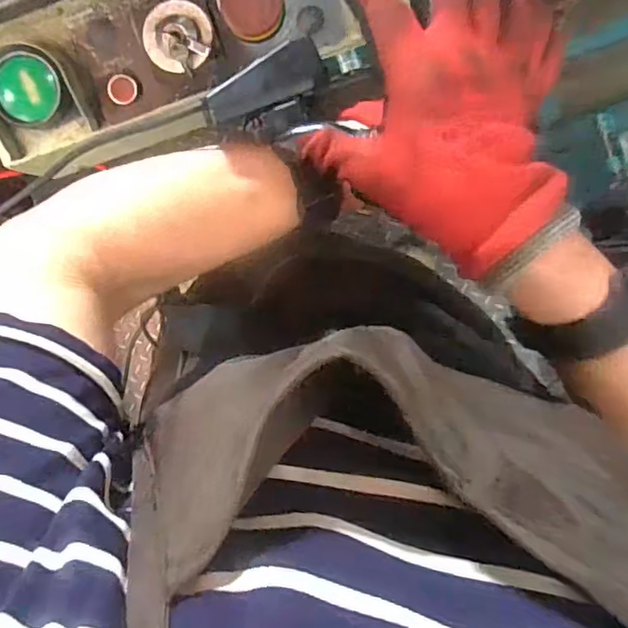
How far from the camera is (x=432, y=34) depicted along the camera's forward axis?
260mm

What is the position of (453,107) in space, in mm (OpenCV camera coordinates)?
(62, -96, 256)

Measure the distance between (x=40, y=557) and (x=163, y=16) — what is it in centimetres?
49.9

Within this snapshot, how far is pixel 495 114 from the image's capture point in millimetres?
265

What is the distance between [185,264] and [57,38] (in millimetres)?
377

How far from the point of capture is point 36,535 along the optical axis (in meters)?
0.175

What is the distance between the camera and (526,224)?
0.874 ft

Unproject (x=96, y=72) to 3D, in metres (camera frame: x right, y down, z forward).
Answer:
(-0.219, -0.244, 0.527)

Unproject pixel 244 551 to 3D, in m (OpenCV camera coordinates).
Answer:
(-0.021, 0.066, 0.176)

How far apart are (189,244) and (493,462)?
0.561 ft

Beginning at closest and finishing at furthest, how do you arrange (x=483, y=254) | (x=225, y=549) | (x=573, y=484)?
(x=225, y=549) < (x=573, y=484) < (x=483, y=254)

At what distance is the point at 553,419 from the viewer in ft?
0.839

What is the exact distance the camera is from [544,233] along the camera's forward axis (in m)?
0.269

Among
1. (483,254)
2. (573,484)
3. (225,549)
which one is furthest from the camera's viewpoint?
(483,254)

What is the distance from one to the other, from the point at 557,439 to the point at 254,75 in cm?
22.0

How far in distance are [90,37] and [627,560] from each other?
0.567 meters

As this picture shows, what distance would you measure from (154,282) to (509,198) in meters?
0.177

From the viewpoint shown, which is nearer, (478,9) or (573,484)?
(573,484)

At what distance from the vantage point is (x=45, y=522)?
17.9cm

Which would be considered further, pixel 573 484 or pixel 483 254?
pixel 483 254

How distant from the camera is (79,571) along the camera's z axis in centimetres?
16.4

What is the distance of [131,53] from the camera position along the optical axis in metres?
0.524
